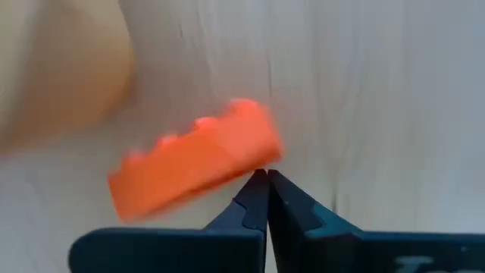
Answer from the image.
what in-plane offset gets the end effector aligned with the orange block in the wrist cam view left: 3.0 cm, up: 1.4 cm
Quick one: depth of the orange block? about 9.9 cm
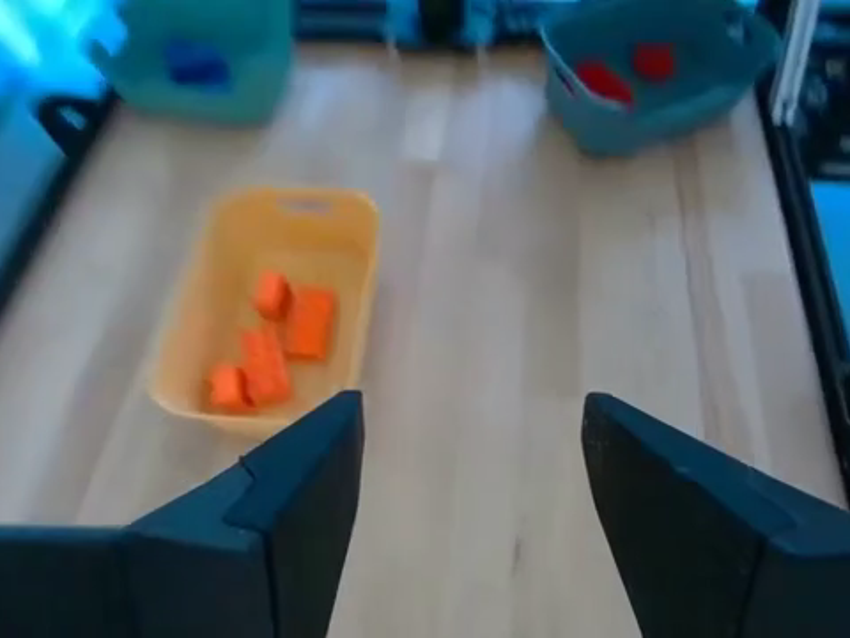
Quick one: depth of the orange block at (314,303)? about 49.3 cm
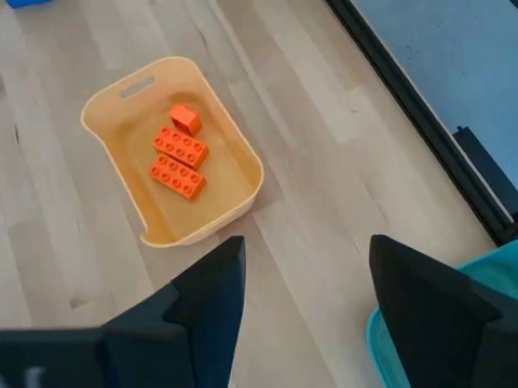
Quick one: depth of the orange block at (182,179)? about 43.0 cm
